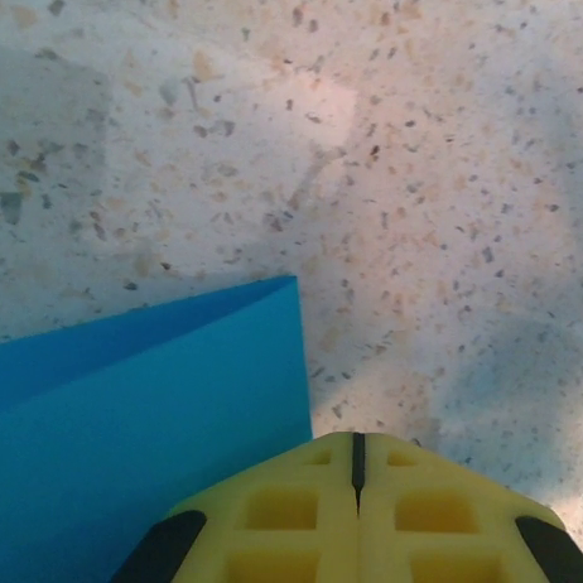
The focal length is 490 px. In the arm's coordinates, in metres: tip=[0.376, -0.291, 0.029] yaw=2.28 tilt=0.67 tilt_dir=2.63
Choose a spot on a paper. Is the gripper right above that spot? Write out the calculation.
Paper: pixel (112, 419)
Where the gripper would land: (314, 422)
Error right in the image ~ -0.040 m
Error up in the image ~ 0.020 m
Image right, in the arm's axes = (cos(yaw), sin(yaw)) = (cos(2.28), sin(2.28)) = (-0.651, 0.759)
Image up, in the arm's axes = (-sin(yaw), cos(yaw)) = (-0.759, -0.651)
Move = error right * image right + error up * image up = -0.040 * (-0.651, 0.759) + 0.020 * (-0.759, -0.651) = (0.011, -0.043) m
Target = tip + move = (0.376, -0.291) + (0.011, -0.043) = (0.387, -0.334) m
Length of the move = sqrt(0.011**2 + (-0.043)**2) = 0.044 m
Lined up (within 0.02 m)? 0.044 >= 0.02, so no
